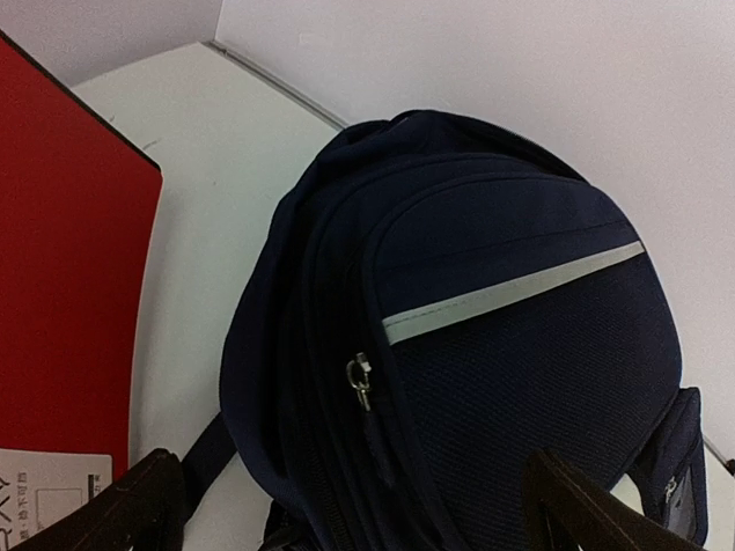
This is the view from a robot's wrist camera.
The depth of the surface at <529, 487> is nine centimetres.
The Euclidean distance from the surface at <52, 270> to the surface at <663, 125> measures forty-nine centimetres.
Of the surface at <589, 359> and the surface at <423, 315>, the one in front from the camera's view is the surface at <423, 315>.
